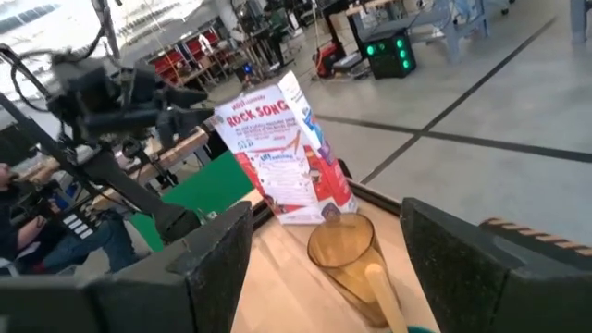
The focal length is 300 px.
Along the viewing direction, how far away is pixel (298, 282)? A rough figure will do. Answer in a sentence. The depth is 22 in.
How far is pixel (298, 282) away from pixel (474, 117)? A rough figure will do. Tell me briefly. Roughly 85 in.
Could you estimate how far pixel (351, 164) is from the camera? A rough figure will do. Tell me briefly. 95 in, roughly.
